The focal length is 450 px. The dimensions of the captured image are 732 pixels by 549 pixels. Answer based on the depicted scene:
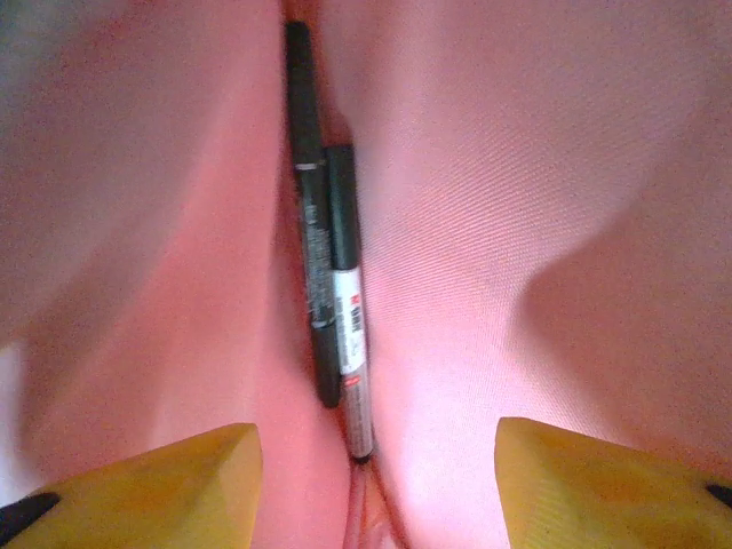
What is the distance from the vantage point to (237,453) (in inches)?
3.16

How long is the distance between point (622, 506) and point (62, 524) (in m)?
0.074

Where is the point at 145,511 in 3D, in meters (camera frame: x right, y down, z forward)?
(-0.030, 0.032, 0.061)

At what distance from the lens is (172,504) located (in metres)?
0.062

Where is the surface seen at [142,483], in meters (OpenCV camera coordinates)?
(-0.035, 0.032, 0.069)

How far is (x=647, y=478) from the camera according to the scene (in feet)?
0.216

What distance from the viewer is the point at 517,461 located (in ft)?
0.264

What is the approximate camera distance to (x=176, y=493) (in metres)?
0.065

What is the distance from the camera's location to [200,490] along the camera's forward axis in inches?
2.61

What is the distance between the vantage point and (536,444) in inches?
3.02

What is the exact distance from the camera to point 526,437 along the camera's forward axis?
79 millimetres

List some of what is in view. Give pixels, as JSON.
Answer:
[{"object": "student bag", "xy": [515, 229]}]

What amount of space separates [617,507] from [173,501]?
6.0 cm

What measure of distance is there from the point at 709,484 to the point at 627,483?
1.0cm
